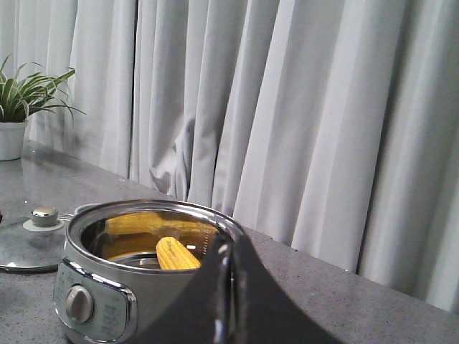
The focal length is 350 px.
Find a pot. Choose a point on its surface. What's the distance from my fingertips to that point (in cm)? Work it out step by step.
Where the fingertips would meet: pixel (234, 259), depth: about 11.7 cm
Pot: pixel (11, 132), depth: about 115.5 cm
Ahead = object depth - fingertip depth = 115.5 - 11.7 = 103.8 cm
Right of the fingertips: about -71.9 cm
Down from the fingertips: about -13.7 cm
Distance = sqrt(ahead^2 + right^2 + down^2) = sqrt(103.8^2 + (-71.9)^2 + (-13.7)^2) = 127.0 cm
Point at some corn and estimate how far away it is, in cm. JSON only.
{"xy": [174, 256], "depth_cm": 47.5}
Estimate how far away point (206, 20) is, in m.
0.93
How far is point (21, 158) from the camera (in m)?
1.23
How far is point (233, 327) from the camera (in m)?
0.12
